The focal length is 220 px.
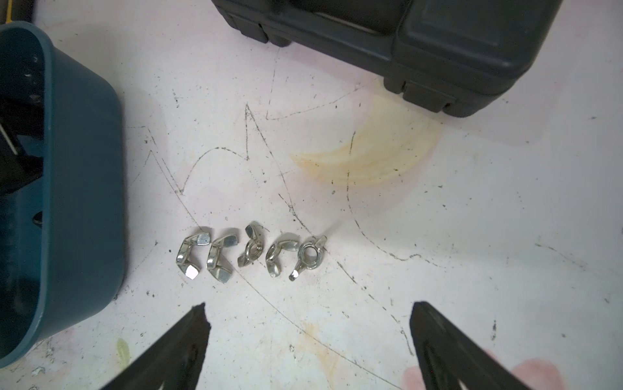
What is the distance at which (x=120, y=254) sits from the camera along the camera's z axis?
200 mm

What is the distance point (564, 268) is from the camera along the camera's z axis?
14.9 centimetres

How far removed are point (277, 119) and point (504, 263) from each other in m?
0.205

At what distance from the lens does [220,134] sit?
20.7 centimetres

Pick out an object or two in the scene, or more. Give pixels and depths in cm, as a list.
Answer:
- desk (471, 236): 16.1 cm

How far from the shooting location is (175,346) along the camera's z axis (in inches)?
2.87

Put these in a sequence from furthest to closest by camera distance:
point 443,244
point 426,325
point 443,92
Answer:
1. point 443,244
2. point 443,92
3. point 426,325

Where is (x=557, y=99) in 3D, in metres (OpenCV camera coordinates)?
(0.184, -0.062, 0.160)

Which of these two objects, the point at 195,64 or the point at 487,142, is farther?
the point at 195,64

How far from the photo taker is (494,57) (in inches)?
4.43

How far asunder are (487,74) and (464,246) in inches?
4.25

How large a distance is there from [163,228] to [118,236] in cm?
3.8

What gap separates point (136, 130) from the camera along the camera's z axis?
0.225 metres

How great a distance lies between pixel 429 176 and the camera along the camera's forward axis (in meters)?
0.171

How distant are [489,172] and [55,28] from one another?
0.481 meters

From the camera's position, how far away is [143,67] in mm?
231

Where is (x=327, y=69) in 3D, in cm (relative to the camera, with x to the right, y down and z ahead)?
(1.7, -10.1, 19.5)

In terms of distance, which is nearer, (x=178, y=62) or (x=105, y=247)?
(x=105, y=247)
